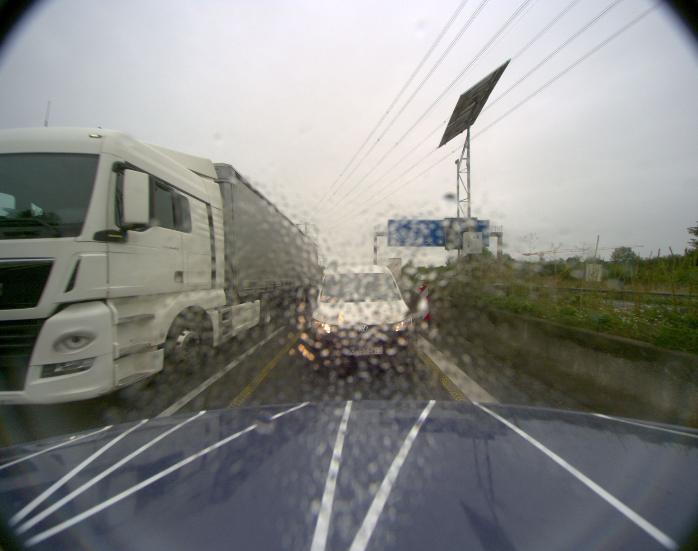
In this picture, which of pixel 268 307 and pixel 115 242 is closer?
pixel 115 242

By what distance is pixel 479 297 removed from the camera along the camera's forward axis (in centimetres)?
559

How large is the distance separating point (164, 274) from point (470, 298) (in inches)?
233

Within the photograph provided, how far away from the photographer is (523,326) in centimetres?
394

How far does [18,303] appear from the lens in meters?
2.40

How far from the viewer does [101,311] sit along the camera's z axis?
103 inches

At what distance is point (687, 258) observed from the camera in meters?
24.7

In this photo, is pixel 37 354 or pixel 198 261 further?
pixel 198 261

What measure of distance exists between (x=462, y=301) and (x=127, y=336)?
626 centimetres

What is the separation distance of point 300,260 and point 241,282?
21.8 ft

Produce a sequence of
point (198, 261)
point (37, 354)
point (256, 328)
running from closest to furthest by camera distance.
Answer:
point (37, 354) < point (198, 261) < point (256, 328)

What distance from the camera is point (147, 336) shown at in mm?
3198

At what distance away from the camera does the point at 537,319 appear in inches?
162

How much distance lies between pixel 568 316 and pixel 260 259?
22.7 ft

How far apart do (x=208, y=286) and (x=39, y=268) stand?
6.86 ft

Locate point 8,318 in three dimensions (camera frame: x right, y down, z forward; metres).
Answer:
(-3.34, 0.39, 2.40)

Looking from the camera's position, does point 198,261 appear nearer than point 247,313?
Yes

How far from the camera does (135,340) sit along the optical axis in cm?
313

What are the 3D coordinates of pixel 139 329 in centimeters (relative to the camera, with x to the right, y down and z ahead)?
(-274, 66, 318)

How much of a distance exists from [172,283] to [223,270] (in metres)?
1.66

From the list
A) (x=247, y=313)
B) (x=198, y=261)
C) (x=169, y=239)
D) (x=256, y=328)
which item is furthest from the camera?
(x=256, y=328)

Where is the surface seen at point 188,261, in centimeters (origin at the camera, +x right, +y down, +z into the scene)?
(-262, -28, 397)

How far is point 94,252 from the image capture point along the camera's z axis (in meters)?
2.50
